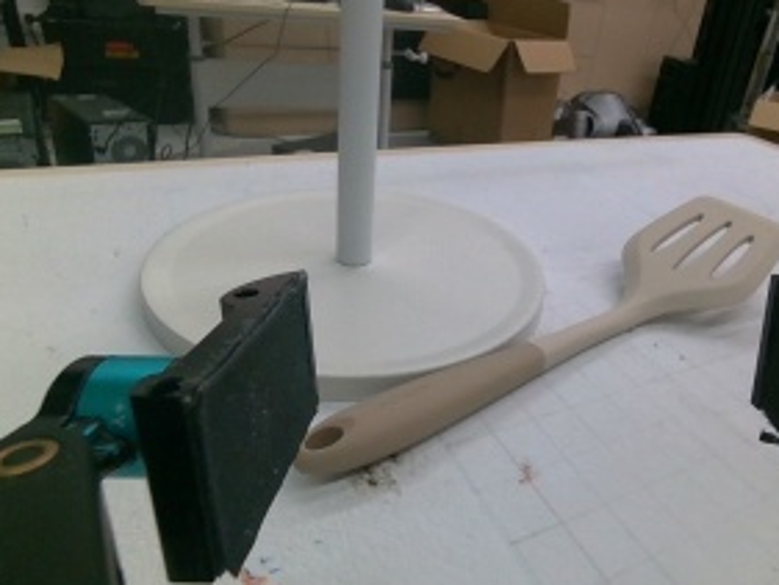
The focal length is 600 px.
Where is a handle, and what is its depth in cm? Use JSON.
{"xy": [414, 411], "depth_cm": 22.5}
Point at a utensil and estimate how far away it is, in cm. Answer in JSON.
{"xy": [702, 256], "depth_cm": 34.7}
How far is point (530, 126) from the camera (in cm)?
237.9
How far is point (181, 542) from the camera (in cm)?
6.6
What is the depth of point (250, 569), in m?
0.18
